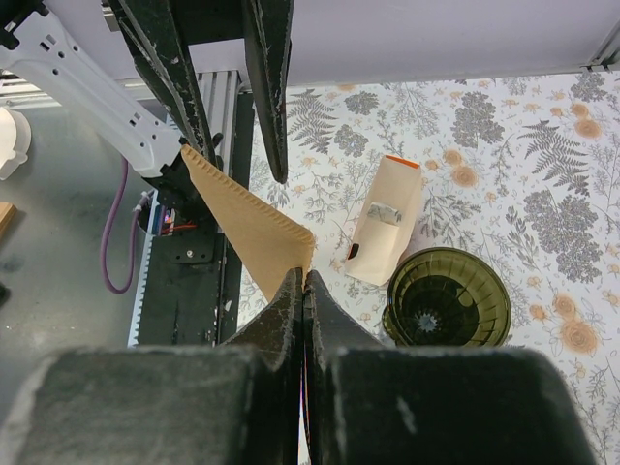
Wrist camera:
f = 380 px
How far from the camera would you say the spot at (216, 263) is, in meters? 0.584 meters.
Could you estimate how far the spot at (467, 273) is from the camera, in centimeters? 35.8 centimeters.
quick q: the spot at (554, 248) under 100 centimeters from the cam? Yes.
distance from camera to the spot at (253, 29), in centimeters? 13.7 centimeters.
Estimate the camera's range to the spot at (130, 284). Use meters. 0.577 meters.
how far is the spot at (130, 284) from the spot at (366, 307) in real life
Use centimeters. 35.8 centimeters.
